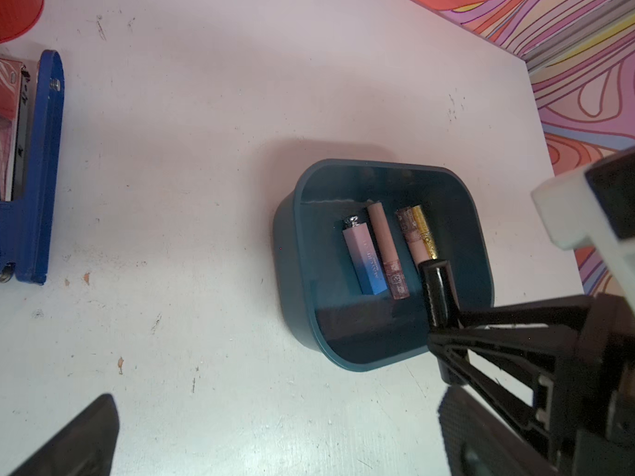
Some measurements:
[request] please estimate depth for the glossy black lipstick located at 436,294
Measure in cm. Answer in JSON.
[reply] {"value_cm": 23}
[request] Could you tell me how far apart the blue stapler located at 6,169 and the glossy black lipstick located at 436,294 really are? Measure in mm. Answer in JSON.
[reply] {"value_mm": 292}
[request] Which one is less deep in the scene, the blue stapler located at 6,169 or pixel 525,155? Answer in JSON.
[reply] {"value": "blue stapler located at 6,169"}
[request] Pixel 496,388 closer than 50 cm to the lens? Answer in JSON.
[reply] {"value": true}
